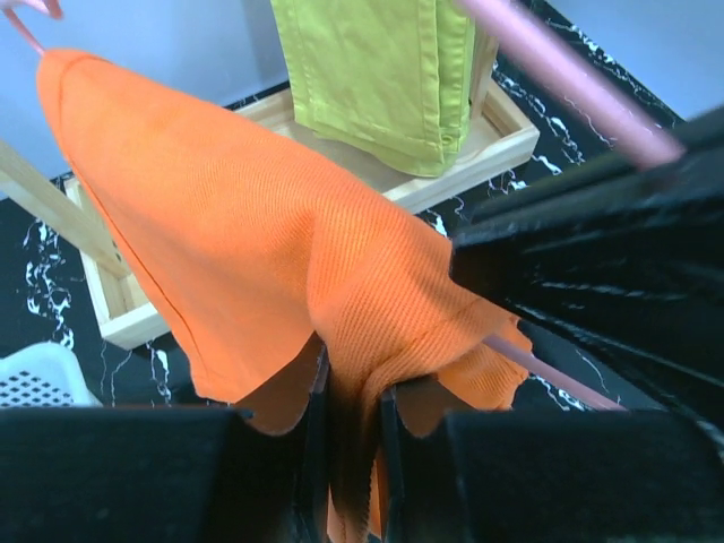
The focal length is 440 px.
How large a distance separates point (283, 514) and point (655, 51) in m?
0.801

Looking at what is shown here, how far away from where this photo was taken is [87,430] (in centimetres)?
3.3

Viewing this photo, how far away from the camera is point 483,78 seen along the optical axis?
22.32 inches

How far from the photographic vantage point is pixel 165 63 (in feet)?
1.907

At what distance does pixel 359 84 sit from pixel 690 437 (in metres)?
0.444

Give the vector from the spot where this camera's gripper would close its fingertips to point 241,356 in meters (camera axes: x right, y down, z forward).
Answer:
(-0.056, 0.019, 0.060)

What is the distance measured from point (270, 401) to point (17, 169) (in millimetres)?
446

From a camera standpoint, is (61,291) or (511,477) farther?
(61,291)

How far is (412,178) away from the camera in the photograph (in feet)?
1.910

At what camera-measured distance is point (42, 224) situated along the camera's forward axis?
0.604m

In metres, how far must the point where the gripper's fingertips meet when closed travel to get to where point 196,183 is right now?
0.075

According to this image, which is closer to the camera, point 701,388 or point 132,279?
point 701,388

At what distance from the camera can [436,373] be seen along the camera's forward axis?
0.345ft

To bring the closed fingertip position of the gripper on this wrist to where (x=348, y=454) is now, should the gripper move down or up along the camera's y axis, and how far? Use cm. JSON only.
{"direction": "down", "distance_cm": 2.4}

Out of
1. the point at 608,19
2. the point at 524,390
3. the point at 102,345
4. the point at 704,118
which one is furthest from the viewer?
the point at 608,19

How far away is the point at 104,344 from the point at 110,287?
7.0cm

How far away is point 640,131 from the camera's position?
0.204 ft

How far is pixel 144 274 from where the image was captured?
0.226 metres

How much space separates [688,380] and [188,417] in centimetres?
7.7

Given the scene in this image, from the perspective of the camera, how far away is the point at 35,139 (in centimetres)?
58.1

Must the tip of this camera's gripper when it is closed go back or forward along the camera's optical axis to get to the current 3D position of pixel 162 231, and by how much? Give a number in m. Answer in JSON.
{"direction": "forward", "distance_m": 0.022}

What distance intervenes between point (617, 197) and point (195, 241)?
0.132m

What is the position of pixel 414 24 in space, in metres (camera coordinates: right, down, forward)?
(0.040, -0.196, 0.341)

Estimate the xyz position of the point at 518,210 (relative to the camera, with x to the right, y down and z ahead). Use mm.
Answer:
(29, -12, 82)

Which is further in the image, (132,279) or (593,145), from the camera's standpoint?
(593,145)

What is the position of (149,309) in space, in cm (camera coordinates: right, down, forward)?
(-23.4, 3.7, 48.0)

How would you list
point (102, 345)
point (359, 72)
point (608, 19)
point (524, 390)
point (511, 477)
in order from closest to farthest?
point (511, 477), point (359, 72), point (524, 390), point (102, 345), point (608, 19)
